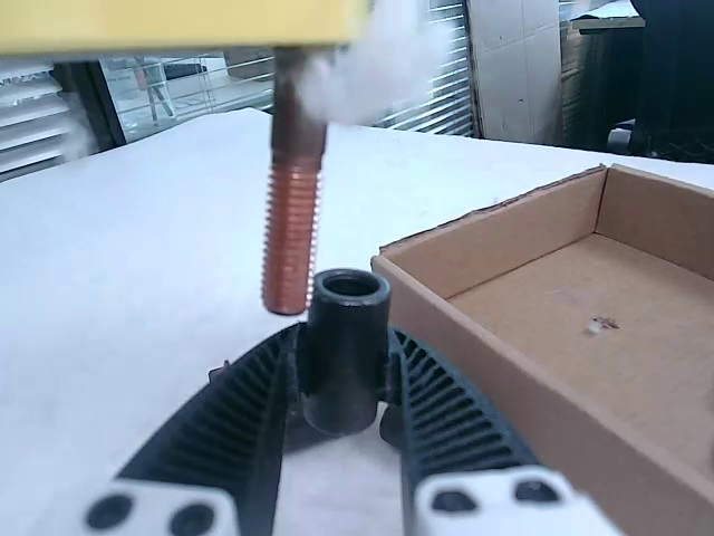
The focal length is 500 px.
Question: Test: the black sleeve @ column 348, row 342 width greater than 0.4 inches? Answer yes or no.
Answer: yes

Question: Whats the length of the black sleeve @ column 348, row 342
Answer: 1.6 inches

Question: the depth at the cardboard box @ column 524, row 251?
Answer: 10.6 inches

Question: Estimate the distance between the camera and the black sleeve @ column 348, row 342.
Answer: 4.5 inches

